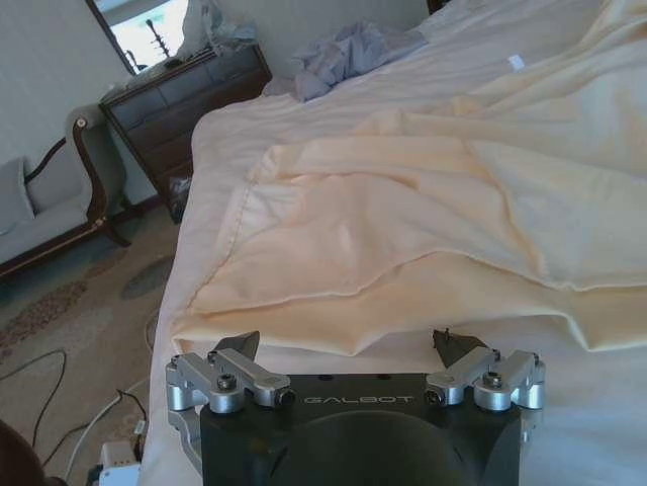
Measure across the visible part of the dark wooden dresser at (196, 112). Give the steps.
Actual size ~ 112.7 cm
Edge pixels: (135, 154), (266, 66)
Size in pixels = sqrt((266 - 135)**2 + (154 - 66)**2) = 158 px
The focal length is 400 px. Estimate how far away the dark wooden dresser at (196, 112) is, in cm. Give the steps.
Distance from the camera = focal length * actual size / size in pixels = 400 * 112.7 / 158 = 285.3 cm
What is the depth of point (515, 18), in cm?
86.3
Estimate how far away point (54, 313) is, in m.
2.260
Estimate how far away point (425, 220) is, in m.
0.266
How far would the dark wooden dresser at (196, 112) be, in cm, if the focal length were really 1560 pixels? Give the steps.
Distance from the camera = focal length * actual size / size in pixels = 1560 * 112.7 / 158 = 1112.7 cm
